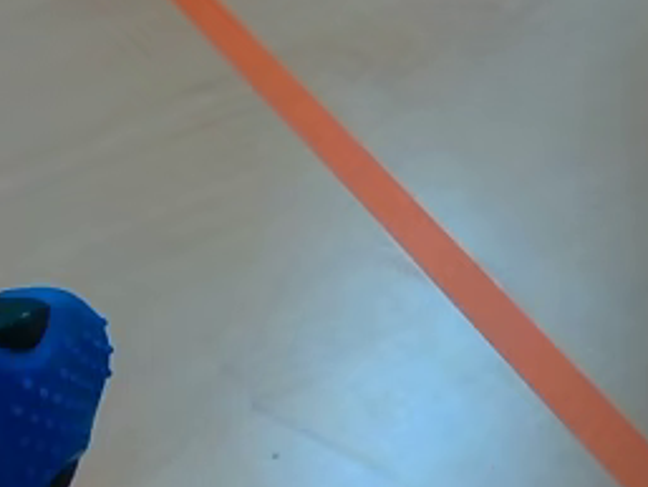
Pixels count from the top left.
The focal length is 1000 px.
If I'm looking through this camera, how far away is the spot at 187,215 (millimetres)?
The camera is separated from the spot at 187,215 by 415 millimetres.
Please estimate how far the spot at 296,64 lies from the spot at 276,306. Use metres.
Measured in 3D, the distance from the spot at 296,64 to the spot at 276,306 is 0.147 metres.
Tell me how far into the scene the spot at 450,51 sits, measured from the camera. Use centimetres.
In camera coordinates, the spot at 450,51 has a depth of 48.5 centimetres.
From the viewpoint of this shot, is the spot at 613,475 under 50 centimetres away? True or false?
True.
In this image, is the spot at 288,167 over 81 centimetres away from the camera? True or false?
False.
